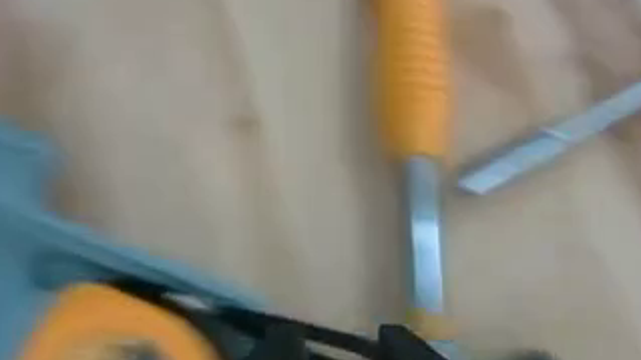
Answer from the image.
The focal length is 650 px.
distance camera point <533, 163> 21.7 cm
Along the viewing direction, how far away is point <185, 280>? 18.1 cm
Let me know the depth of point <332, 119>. 22.3 cm
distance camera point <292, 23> 23.6 cm
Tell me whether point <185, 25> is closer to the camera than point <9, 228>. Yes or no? no
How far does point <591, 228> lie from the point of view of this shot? 20.9 cm
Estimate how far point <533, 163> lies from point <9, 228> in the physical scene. 16.6 cm
